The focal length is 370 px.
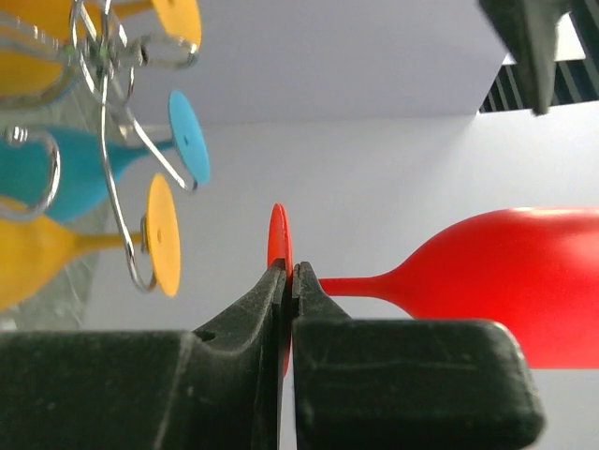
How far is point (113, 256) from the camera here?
0.77m

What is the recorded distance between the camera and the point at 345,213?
0.80m

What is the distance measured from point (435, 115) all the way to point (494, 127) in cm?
14.6

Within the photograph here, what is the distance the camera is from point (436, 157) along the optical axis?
871 millimetres

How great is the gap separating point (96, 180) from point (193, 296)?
0.48 m

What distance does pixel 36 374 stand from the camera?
31 mm

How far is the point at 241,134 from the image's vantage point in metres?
0.91

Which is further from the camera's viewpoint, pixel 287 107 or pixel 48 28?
pixel 287 107

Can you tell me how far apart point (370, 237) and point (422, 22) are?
0.43 m

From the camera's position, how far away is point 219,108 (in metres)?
0.88

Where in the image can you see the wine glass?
(505, 276)

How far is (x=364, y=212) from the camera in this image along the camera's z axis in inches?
31.66

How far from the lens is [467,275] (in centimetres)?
16.2

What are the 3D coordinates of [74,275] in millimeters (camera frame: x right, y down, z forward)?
(-433, 98, 680)

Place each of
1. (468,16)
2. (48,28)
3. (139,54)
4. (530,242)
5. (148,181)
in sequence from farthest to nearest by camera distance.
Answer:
(148,181) > (468,16) > (48,28) > (139,54) > (530,242)

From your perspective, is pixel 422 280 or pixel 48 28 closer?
pixel 422 280

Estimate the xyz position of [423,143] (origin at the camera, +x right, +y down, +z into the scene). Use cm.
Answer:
(28.3, -19.0, 88.9)

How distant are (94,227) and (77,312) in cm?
17.2
